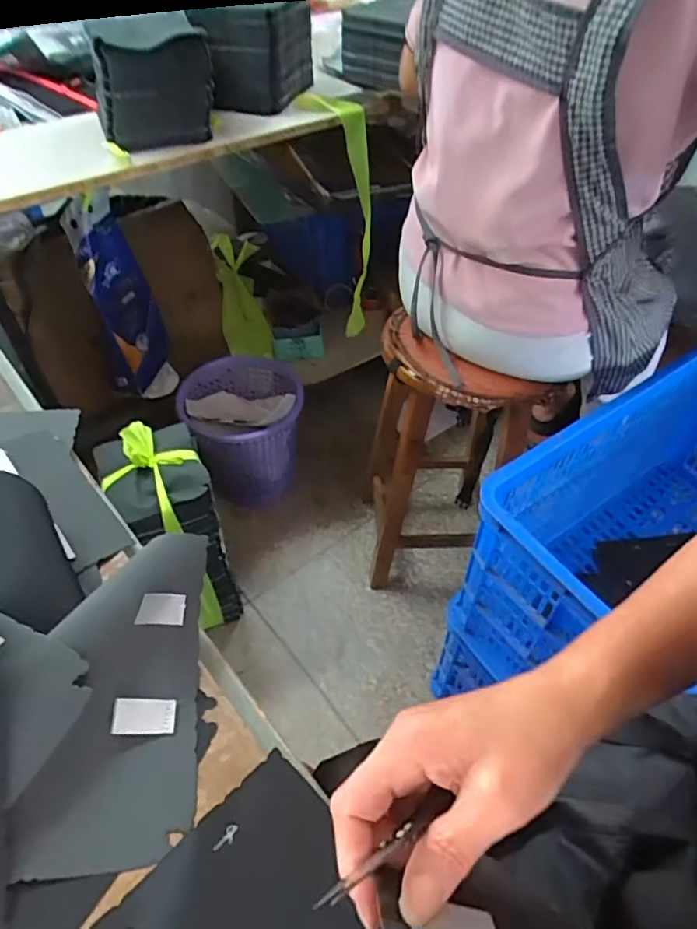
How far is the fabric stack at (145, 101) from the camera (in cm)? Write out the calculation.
Opposite edges: (95, 90), (213, 90)
Physical size ≈ 22.0 cm
Size in the image = 213 − 95 = 118 px
Focal length ≈ 580 px
Distance from the camera = focal length × physical size ÷ size in the image = 580 × 22.0 ÷ 118 = 108.1 cm
